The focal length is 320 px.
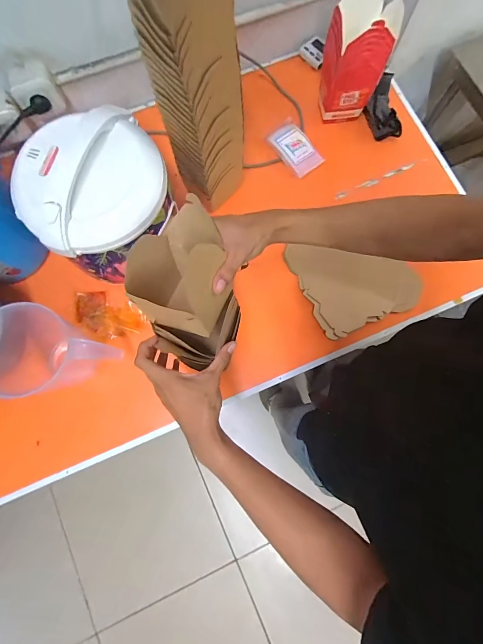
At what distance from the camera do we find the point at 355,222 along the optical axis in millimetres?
429

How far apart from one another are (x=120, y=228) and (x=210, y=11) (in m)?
0.35

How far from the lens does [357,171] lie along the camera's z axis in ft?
2.55

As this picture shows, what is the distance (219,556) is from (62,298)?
53.37 inches

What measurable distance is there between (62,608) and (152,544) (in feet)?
1.55

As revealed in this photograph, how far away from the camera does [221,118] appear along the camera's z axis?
21.00 inches

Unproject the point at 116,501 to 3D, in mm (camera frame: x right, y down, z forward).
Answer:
(-553, 793, 1411)

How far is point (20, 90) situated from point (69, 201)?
0.34 metres

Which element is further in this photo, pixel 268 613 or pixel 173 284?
pixel 268 613

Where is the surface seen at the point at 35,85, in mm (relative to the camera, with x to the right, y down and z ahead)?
(-399, -457, 619)

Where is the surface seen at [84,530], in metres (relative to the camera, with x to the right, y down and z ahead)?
(-0.646, 0.856, 1.312)

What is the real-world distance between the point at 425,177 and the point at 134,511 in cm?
164.8

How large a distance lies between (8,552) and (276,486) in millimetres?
1644

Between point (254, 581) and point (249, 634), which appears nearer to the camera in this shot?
point (254, 581)

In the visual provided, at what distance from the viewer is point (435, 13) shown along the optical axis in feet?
2.75

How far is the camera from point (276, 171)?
2.516 feet

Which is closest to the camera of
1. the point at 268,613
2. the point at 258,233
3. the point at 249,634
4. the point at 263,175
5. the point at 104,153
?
the point at 258,233

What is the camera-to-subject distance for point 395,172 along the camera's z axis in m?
0.79

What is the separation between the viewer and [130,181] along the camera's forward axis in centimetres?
51.2

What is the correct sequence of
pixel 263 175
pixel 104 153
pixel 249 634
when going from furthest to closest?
pixel 249 634
pixel 263 175
pixel 104 153

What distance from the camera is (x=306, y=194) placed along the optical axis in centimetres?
78.4

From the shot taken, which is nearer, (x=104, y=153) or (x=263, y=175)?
(x=104, y=153)

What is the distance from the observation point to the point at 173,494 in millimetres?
1522
